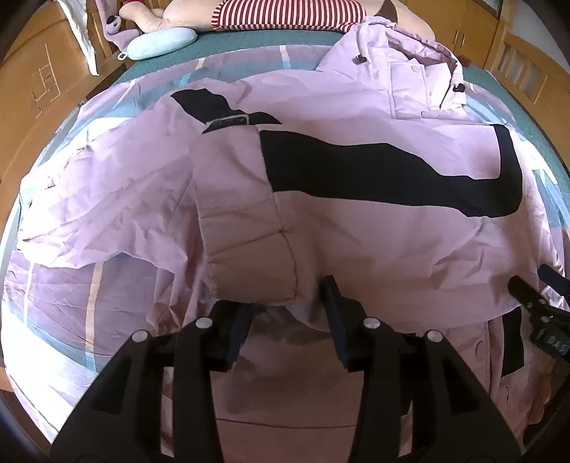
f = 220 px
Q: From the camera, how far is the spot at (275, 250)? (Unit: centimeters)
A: 10.2 cm
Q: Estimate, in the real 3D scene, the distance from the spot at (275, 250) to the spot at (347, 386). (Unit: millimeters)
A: 89 mm
